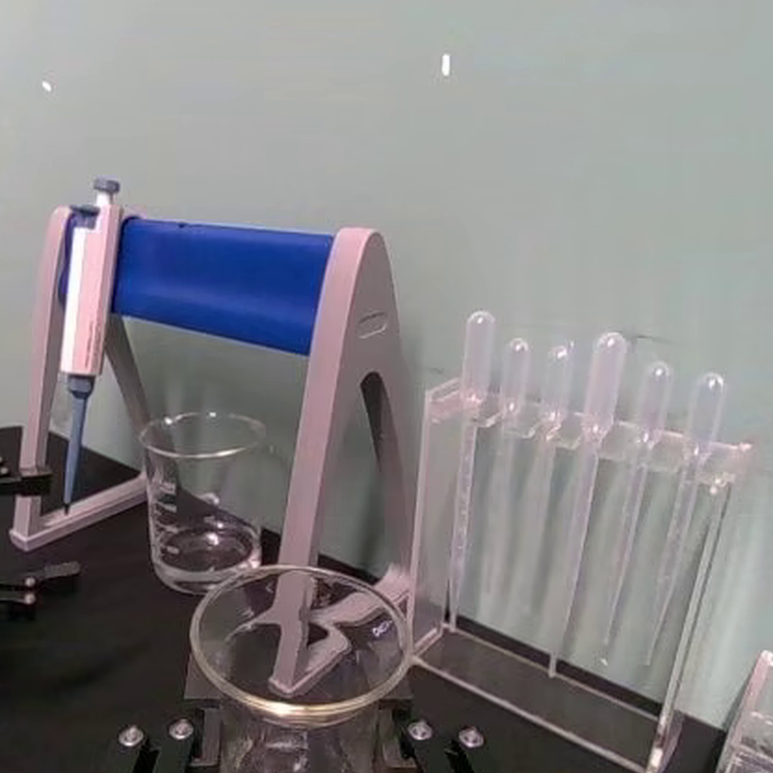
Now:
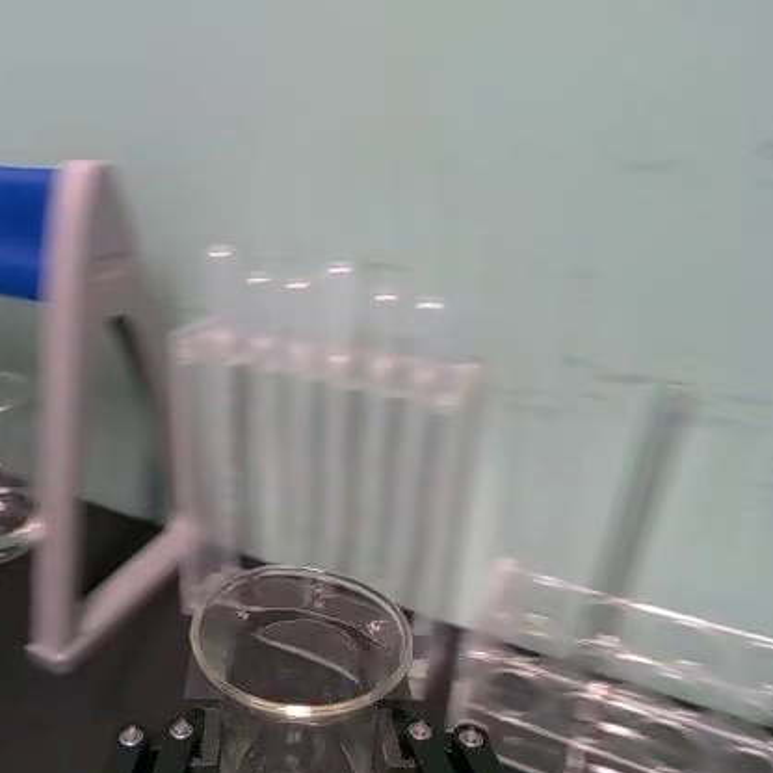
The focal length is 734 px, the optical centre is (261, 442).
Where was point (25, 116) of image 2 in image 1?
[287, 184]
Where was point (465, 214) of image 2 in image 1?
[748, 290]
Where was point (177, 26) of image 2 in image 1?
[449, 106]
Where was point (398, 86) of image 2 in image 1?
[683, 162]
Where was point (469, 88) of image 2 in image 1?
[766, 164]
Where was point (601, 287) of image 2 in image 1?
out of view
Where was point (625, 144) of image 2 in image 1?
out of view
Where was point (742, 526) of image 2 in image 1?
out of view
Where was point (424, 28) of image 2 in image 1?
[719, 106]
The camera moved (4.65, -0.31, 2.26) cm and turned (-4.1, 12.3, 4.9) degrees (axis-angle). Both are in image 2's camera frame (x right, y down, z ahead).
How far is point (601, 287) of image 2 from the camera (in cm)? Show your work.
Match in image 1: out of view, so can't triangulate
Depth by eye ≈ 33.8 cm
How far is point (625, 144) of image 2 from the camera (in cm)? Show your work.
Match in image 1: out of view, so can't triangulate
Depth by eye ≈ 31.0 cm
